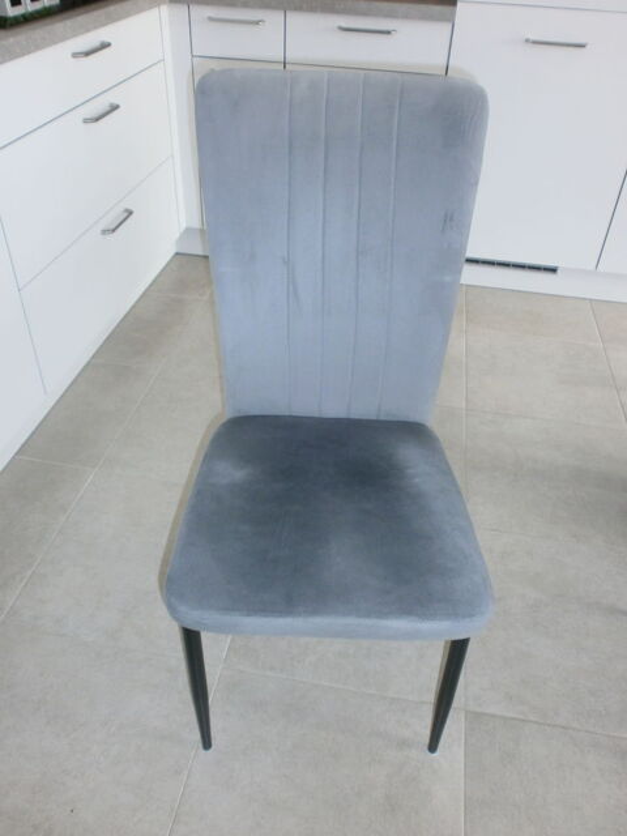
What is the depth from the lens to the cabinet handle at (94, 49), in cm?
157.4
